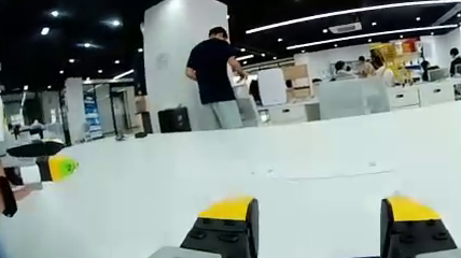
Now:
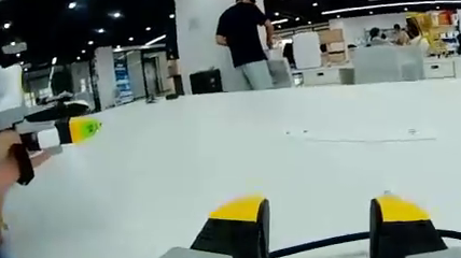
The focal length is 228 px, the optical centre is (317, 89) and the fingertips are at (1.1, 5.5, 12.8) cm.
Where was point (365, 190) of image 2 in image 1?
[339, 224]
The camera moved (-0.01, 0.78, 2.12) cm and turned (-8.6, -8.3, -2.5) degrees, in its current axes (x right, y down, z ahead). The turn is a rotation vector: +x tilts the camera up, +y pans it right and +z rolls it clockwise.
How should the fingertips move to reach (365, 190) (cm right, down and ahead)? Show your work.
Same point in image 1: (339, 224)
Lens distortion: too large to triangulate
Depth ≈ 22.4 cm
Right of the camera ≈ 5.1 cm
Down from the camera ≈ 10.9 cm
From the fingertips = (right, down, depth) - fingertips = (5.1, 10.9, 22.4) - (1.1, 5.5, 12.8) = (4.0, 5.4, 9.6) cm
Between the fingers? no
